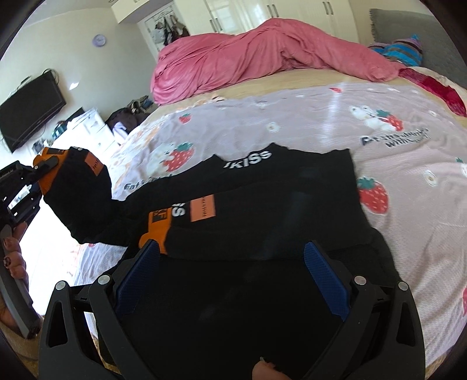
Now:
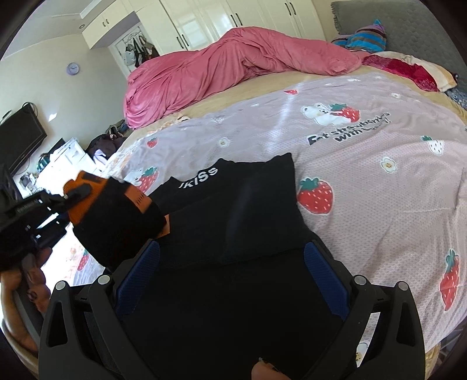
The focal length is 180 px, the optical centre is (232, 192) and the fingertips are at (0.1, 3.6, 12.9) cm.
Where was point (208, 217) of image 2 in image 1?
[264, 203]
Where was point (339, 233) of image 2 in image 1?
[396, 235]
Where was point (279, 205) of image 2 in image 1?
[343, 200]
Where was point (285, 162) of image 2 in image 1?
[343, 157]
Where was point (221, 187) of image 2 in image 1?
[275, 172]
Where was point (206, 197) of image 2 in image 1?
[259, 181]
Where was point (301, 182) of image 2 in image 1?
[359, 180]
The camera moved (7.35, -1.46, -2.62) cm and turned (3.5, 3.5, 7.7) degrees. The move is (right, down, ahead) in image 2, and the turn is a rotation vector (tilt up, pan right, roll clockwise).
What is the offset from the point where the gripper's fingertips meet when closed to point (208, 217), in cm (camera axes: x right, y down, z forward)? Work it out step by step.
Same point in image 1: (264, 203)
Lens distortion: small
Corrected for the turn = (264, 203) rotated by (-3.5, -3.5, -7.7) degrees = (255, 210)
Parallax in x = 255 - 208 = 47 px
Pixels from centre = 255 - 232 = 23 px
Depth = (focal length * move right - pixels from centre * move ahead) / parallax = (180 * 7.35 - 23 * (-2.62)) / 47 = (1323 - (-60.26)) / 47 = 1383.26 / 47 = 29.4 cm
Right of the camera = (x - centre x) * depth / focal length = (208 - 232) * 29.4 / 180 = -3.9 cm
Down from the camera = (y - centre y) * depth / focal length = (217 - 192) * 29.4 / 180 = 4.1 cm
From the fingertips = (right, down, depth) - fingertips = (-3.9, 4.1, 29.4) - (0.1, 3.6, 12.9) = (-4.0, 0.5, 16.5) cm
Is that point where the fingertips would close? no
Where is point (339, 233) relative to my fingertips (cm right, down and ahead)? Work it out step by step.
Same point in image 1: (396, 235)
Lens distortion: too large to triangulate
Estimated depth ~ 18.9 cm
Right of the camera ~ 13.3 cm
Down from the camera ~ 5.2 cm
From the fingertips = (right, down, depth) - fingertips = (13.3, 5.2, 18.9) - (0.1, 3.6, 12.9) = (13.2, 1.6, 6.0) cm
Is that point where the fingertips would close? no
